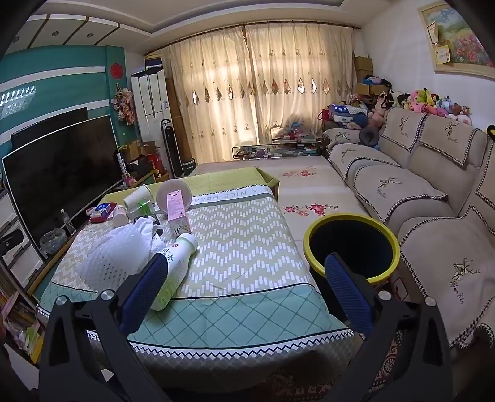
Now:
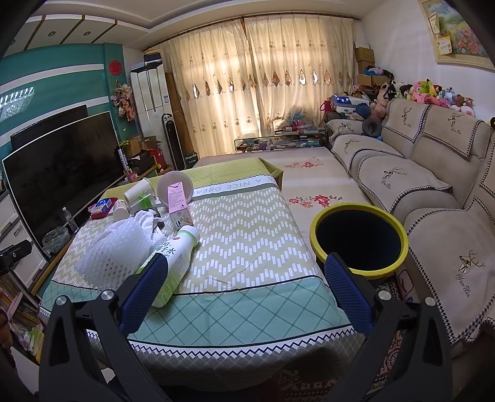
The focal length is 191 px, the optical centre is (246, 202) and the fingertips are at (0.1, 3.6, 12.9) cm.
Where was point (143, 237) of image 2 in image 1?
[142, 243]
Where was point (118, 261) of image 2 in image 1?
[118, 265]
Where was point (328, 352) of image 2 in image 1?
[319, 356]
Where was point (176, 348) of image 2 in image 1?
[174, 349]
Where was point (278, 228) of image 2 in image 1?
[272, 238]
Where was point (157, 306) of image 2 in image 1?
[157, 309]
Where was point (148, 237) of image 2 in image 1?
[148, 243]
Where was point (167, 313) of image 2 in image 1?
[166, 316]
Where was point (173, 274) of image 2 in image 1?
[172, 279]
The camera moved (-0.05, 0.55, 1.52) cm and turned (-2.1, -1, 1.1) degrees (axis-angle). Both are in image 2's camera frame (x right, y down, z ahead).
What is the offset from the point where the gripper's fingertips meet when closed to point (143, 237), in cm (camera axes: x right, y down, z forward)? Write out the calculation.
Match in image 1: (142, 243)
Lens distortion: too large to triangulate
Depth ≈ 27.9 cm
Right of the camera ≈ -17.1 cm
Down from the camera ≈ 5.9 cm
Offset = (right, down, depth) − fingertips = (-17.1, 5.9, 27.9) − (0.1, 3.6, 12.9) = (-17.2, 2.3, 15.0) cm
If I closed now, would that point be between the fingertips? no
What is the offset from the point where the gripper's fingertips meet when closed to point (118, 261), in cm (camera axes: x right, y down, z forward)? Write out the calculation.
Match in image 1: (118, 265)
Lens distortion: too large to triangulate
Depth ≈ 24.2 cm
Right of the camera ≈ -20.1 cm
Down from the camera ≈ 9.3 cm
Offset = (right, down, depth) − fingertips = (-20.1, 9.3, 24.2) − (0.1, 3.6, 12.9) = (-20.2, 5.7, 11.3) cm
If I closed now, would that point be between the fingertips? no
